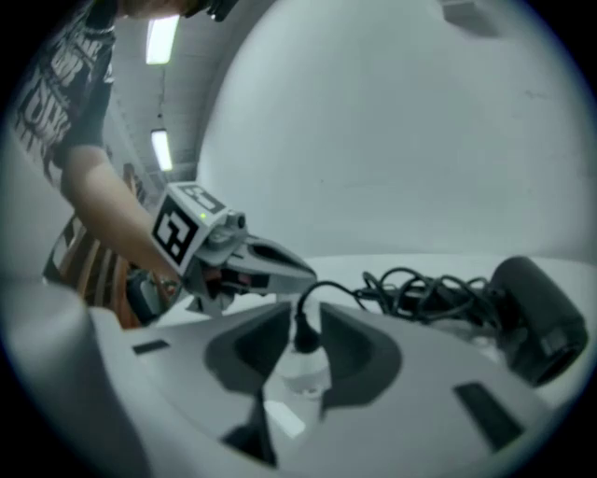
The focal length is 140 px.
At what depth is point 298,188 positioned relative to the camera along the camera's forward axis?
49.9 centimetres

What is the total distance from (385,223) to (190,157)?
3764 mm

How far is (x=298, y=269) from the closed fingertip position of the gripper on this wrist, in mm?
64

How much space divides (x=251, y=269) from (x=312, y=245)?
41.4 centimetres

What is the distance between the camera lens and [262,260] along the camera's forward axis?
0.501ft

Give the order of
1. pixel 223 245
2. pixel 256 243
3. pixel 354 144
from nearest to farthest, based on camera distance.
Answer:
pixel 223 245 < pixel 256 243 < pixel 354 144

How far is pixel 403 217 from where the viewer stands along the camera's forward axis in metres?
0.283

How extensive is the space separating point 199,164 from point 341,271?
3.025 m

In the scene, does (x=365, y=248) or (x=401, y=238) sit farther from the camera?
(x=365, y=248)

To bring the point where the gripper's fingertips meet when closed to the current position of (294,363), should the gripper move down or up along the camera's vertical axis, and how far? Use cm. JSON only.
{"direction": "down", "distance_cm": 7.7}

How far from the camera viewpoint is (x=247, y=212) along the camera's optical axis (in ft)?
2.975

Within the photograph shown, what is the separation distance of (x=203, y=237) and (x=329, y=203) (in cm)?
37.5

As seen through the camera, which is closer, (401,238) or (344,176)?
(401,238)

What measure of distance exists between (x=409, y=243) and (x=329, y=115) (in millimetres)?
404

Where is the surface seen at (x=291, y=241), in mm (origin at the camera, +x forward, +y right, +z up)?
(631, -41, -25)

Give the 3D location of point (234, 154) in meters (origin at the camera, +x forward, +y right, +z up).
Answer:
(0.830, -0.451, 0.556)

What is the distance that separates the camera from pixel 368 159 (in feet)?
0.978

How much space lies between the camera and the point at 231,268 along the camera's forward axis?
12.7cm

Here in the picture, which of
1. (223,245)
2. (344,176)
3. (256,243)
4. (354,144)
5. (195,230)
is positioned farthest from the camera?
(344,176)

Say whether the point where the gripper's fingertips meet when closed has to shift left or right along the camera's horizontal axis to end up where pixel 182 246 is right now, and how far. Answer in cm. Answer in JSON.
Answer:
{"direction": "left", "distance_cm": 10.2}

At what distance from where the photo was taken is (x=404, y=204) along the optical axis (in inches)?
10.77

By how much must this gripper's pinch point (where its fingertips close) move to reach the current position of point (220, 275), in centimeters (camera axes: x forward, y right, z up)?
(3.2, -8.1, 0.9)

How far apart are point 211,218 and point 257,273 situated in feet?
0.228

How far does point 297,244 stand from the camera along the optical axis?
60.6 cm

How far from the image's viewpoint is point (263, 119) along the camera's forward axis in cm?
52.5

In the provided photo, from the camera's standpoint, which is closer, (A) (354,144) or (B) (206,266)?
(B) (206,266)

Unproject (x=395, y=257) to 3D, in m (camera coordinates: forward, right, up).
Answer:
(0.293, 0.223, -0.050)
